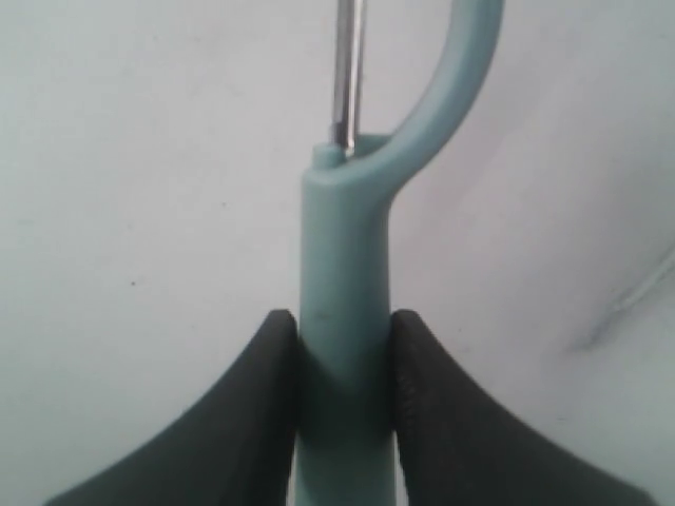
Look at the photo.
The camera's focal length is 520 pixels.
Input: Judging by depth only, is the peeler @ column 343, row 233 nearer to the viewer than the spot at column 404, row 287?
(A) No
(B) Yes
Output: B
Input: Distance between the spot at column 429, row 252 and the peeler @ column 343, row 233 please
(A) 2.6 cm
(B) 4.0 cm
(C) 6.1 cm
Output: C
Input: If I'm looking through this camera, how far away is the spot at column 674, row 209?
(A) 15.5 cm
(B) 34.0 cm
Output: A
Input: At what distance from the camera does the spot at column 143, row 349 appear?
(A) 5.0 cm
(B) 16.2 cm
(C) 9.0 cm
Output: B
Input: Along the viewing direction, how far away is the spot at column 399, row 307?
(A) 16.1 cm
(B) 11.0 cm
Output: A
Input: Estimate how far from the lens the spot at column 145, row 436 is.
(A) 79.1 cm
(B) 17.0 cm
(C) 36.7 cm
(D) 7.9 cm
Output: B
